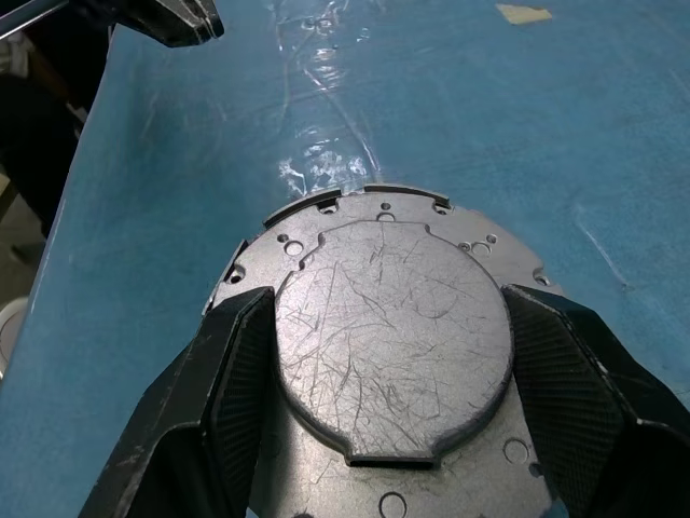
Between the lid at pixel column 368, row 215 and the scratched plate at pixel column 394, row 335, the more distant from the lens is the lid.
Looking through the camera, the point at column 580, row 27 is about 22 cm away.
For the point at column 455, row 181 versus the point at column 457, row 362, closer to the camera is the point at column 457, row 362.
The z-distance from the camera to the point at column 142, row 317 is 16 cm.
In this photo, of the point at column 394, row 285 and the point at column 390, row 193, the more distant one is the point at column 390, row 193.
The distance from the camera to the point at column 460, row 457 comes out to 8 cm.
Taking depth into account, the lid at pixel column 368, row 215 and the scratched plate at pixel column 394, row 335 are 4 cm apart.
